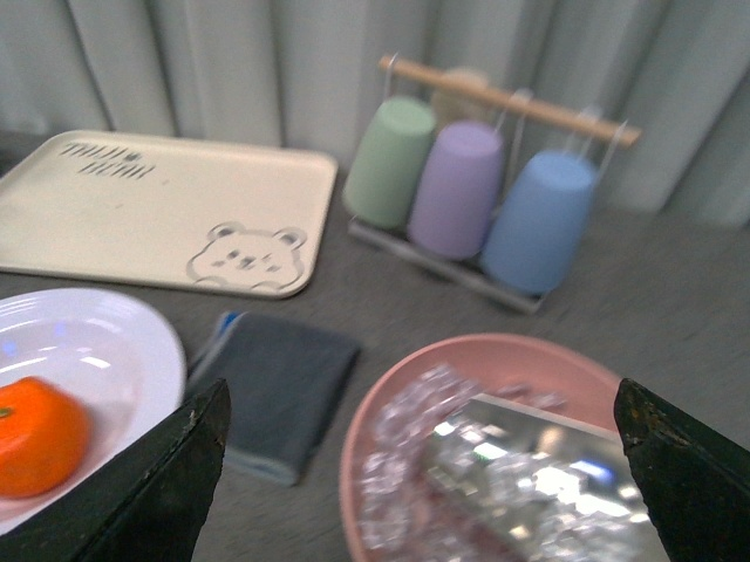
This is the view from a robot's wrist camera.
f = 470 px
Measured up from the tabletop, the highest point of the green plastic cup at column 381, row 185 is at sixteen centimetres.
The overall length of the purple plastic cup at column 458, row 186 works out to twelve centimetres.
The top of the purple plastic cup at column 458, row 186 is sixteen centimetres above the tabletop.
